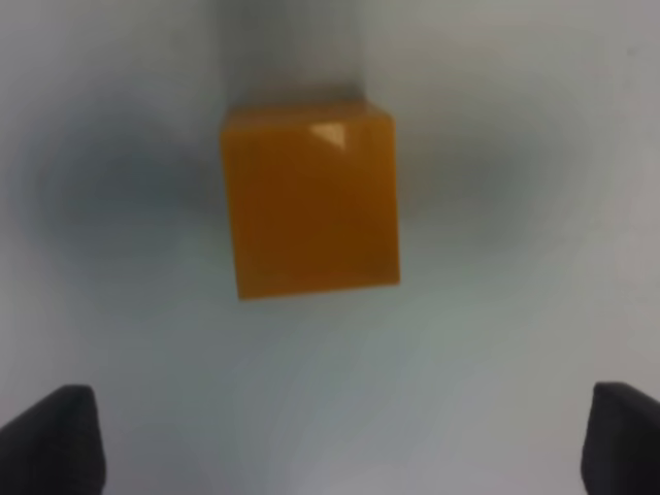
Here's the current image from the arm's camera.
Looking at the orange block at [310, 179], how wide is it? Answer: About 0.039 meters, judging by the image.
